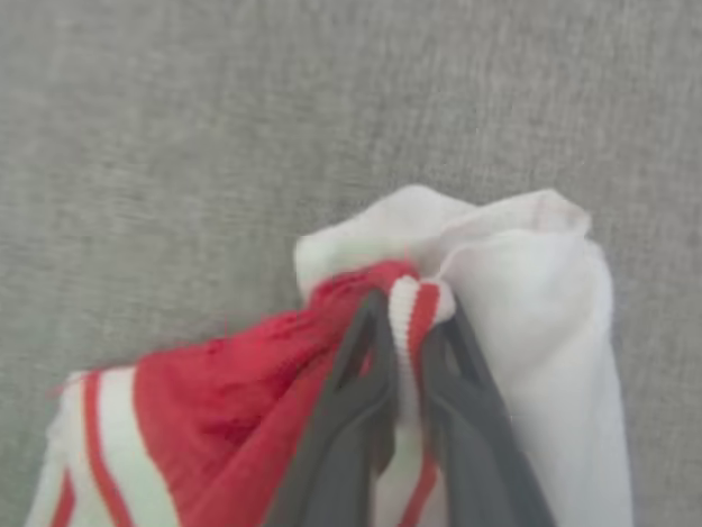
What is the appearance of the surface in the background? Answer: It is a plain grey surface with a woven, fabric-like texture.
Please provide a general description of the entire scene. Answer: A dark two-fingered gripper reaches in from the bottom of the image and pinches a striped, ribbed edge of red and white fabric. Red material with white and red stripes at its end lies to the left, while white material lies to the right. The fabric rests against a plain grey, textured background, and the image is somewhat blurry.
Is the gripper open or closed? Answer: The gripper is closed, with fabric pinched between its fingers.
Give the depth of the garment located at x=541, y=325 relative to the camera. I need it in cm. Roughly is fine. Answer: 9 centimeters
